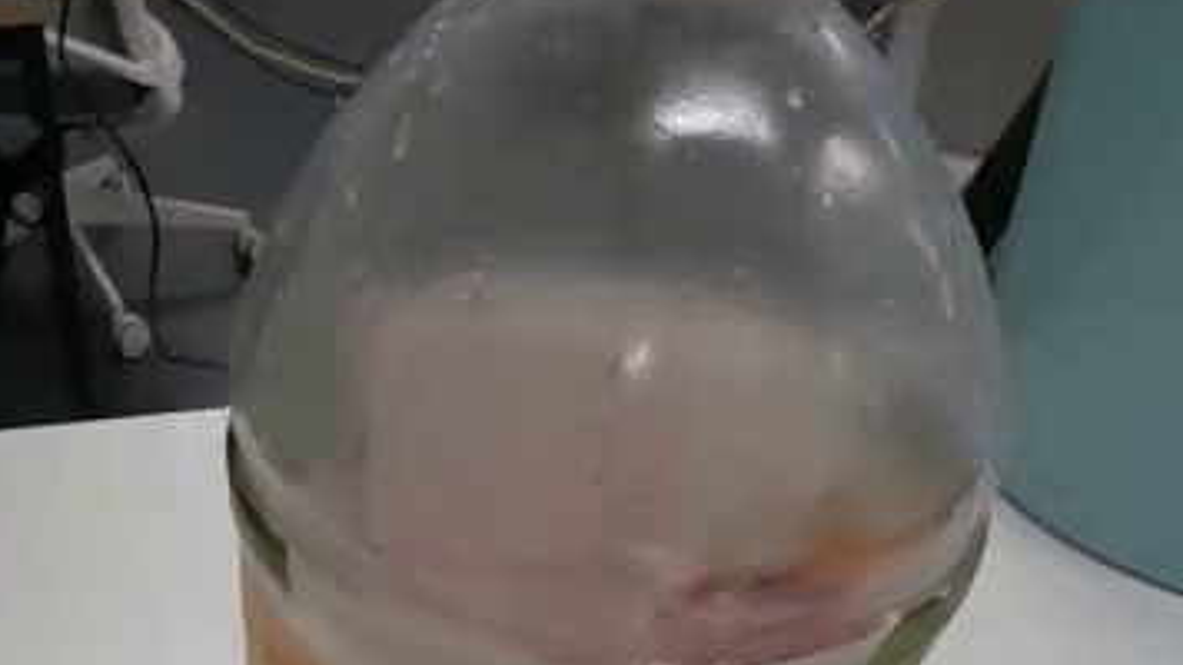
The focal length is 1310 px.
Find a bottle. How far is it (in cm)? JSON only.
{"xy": [603, 450], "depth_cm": 8.9}
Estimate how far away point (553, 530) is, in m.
0.091
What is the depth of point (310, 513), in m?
0.101
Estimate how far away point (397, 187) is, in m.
0.091
